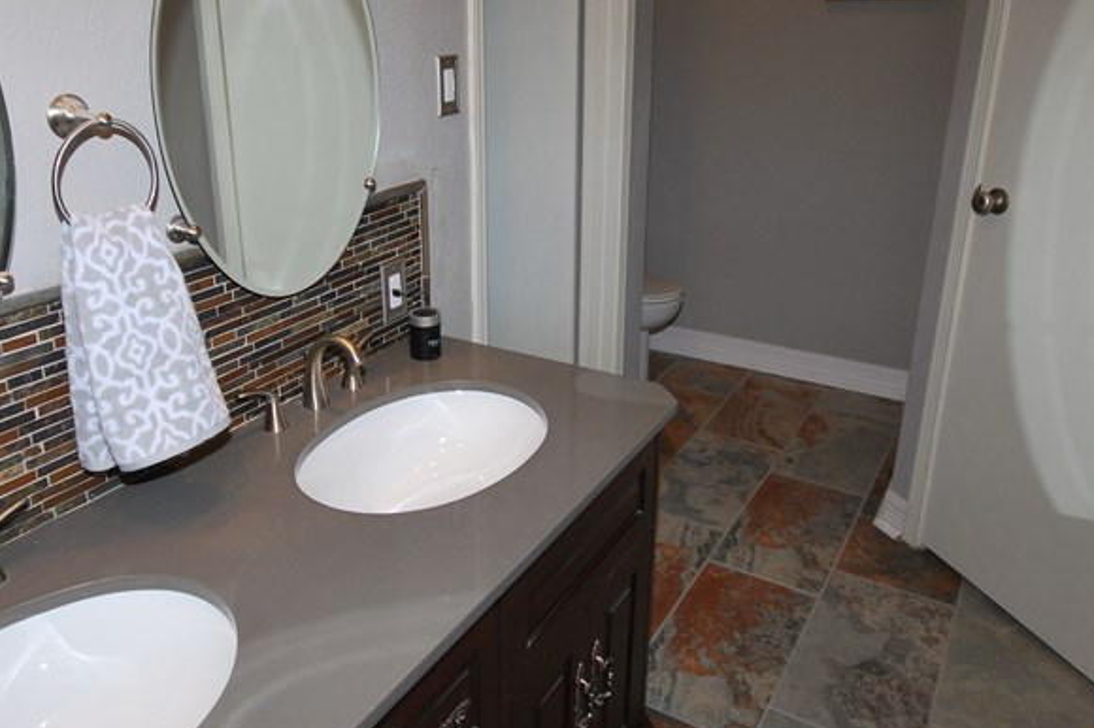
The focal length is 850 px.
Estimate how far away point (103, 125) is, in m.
1.040
